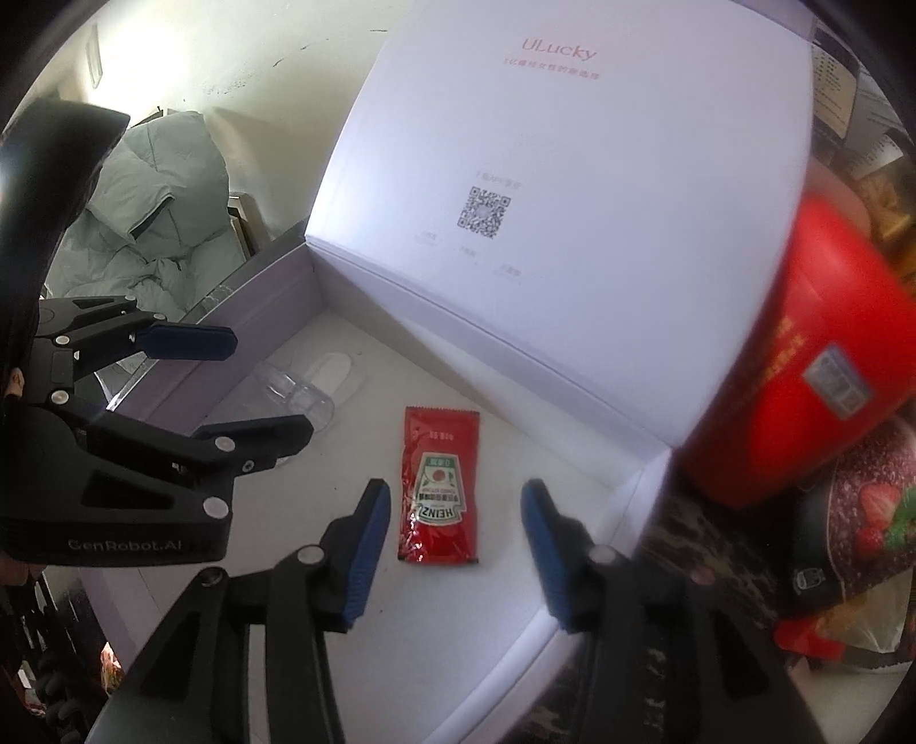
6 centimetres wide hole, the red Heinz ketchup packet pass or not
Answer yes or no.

Yes

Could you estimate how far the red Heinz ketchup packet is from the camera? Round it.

About 17 centimetres

